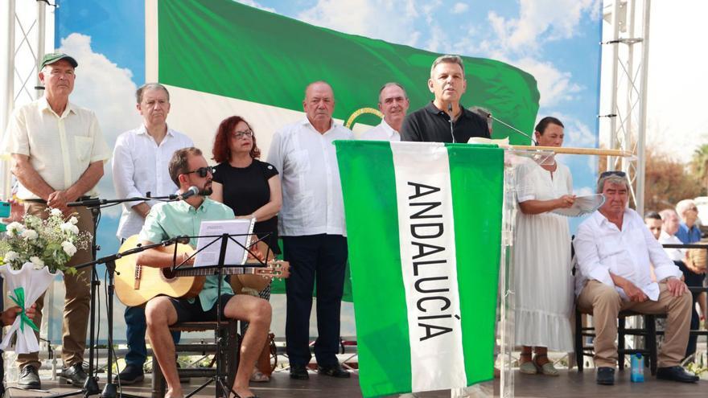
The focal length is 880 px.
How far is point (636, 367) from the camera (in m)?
6.445
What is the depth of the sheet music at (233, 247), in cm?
440.6
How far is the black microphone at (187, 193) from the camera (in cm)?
439.8
